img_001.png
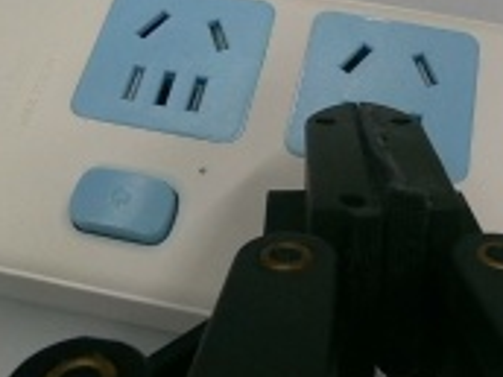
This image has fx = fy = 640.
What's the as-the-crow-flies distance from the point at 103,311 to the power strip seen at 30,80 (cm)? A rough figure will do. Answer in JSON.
{"answer_cm": 5}
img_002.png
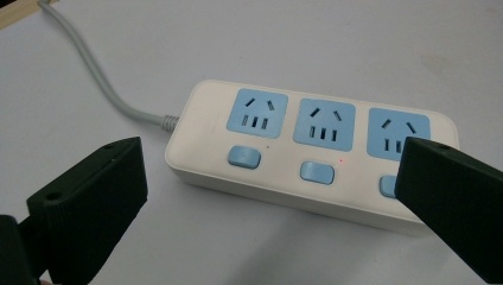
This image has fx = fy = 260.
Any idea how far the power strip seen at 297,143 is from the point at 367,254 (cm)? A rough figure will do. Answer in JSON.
{"answer_cm": 8}
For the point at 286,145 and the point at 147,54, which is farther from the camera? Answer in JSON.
{"answer": "point at 147,54"}
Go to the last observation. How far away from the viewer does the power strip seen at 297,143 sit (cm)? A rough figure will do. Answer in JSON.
{"answer_cm": 15}
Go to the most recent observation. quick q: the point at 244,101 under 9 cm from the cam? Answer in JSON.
{"answer": false}
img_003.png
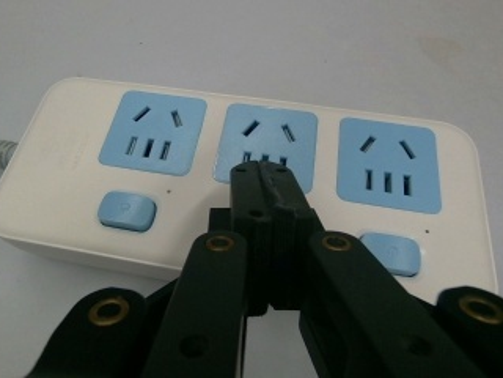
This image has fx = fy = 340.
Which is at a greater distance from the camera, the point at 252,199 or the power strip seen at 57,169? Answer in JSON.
{"answer": "power strip seen at 57,169"}
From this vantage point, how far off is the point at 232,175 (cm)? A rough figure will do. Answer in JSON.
{"answer_cm": 10}
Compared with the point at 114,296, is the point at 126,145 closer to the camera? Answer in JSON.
{"answer": false}
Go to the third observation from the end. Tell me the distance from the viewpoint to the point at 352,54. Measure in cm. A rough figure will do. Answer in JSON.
{"answer_cm": 13}
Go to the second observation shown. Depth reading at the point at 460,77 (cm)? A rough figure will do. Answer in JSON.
{"answer_cm": 20}
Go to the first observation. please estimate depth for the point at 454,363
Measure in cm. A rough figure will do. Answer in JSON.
{"answer_cm": 8}
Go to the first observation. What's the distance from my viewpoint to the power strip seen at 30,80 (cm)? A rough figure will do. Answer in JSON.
{"answer_cm": 13}
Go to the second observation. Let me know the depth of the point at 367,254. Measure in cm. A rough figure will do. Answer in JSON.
{"answer_cm": 15}
